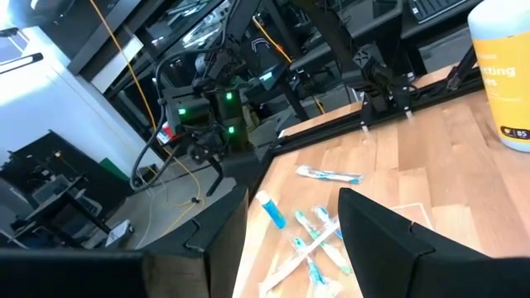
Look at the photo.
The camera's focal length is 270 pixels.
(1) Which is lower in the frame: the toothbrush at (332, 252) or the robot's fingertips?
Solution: The toothbrush at (332, 252).
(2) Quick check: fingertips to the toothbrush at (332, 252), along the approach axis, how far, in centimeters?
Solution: 26.8 centimeters.
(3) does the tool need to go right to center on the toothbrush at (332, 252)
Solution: Yes.
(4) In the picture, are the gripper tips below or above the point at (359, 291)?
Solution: Above.
